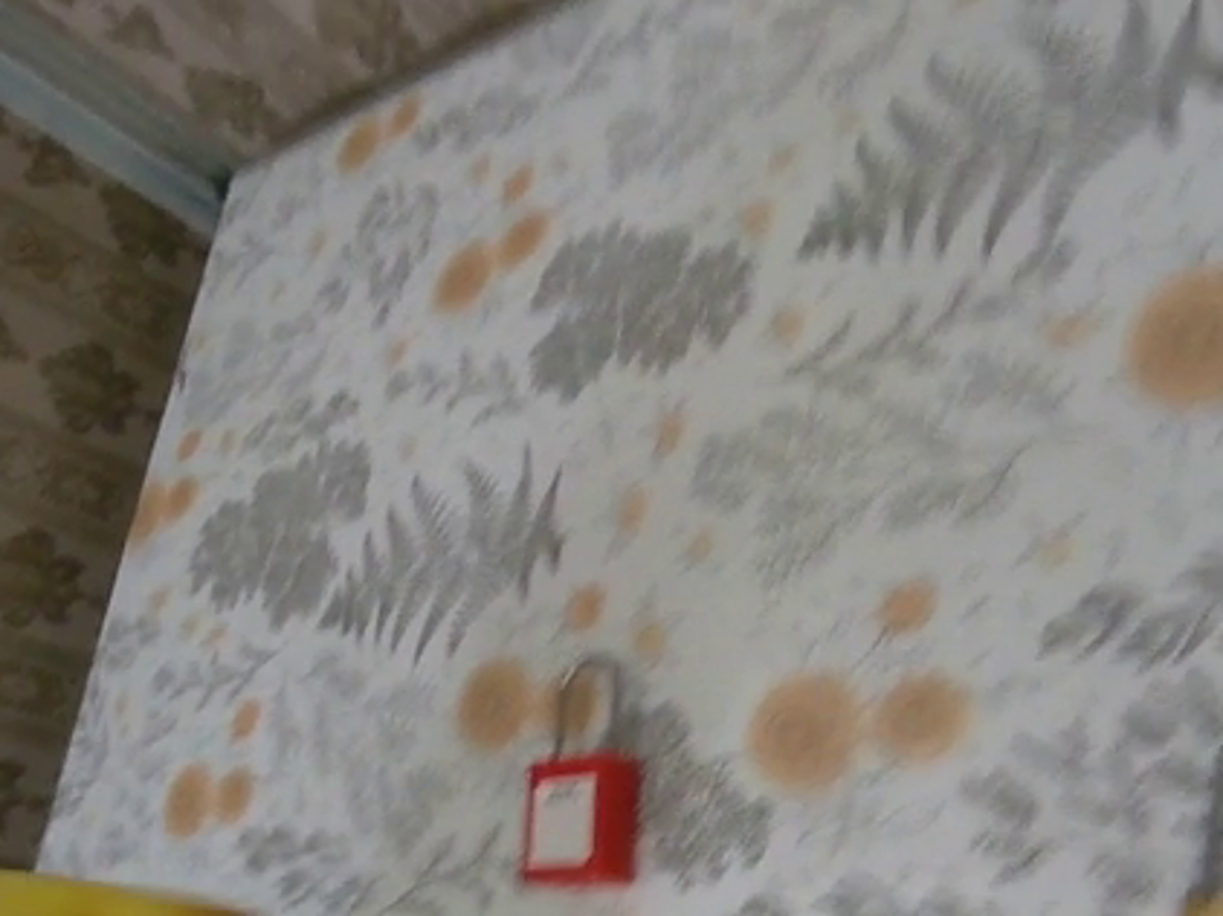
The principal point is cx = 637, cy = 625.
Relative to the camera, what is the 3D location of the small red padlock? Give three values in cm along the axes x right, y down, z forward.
-2.0, 6.1, 40.0
